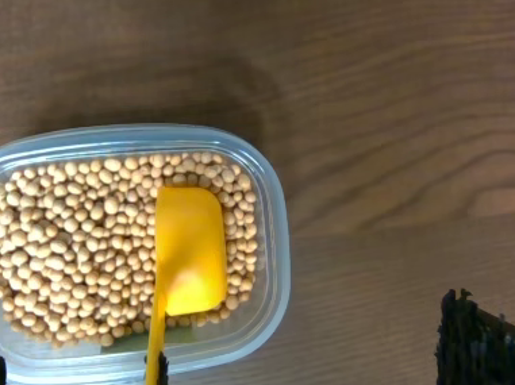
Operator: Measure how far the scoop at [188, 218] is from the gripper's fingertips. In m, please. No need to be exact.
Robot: 0.12 m
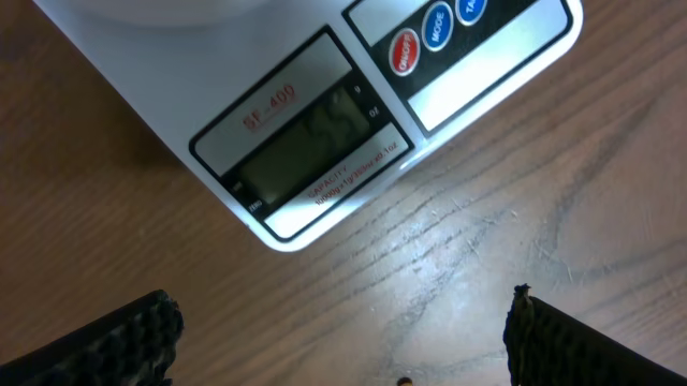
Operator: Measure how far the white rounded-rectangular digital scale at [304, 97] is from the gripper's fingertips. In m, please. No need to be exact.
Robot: 0.08 m
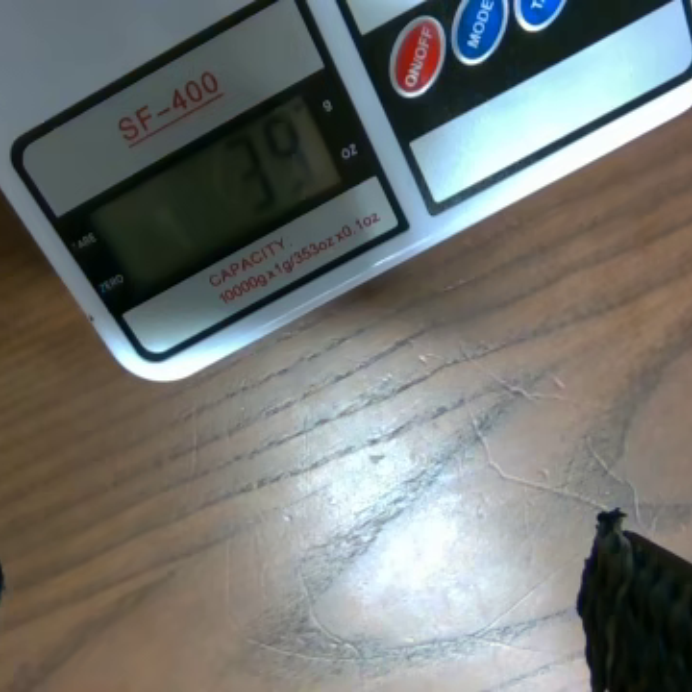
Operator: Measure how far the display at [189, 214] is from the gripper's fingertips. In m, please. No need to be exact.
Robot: 0.08 m
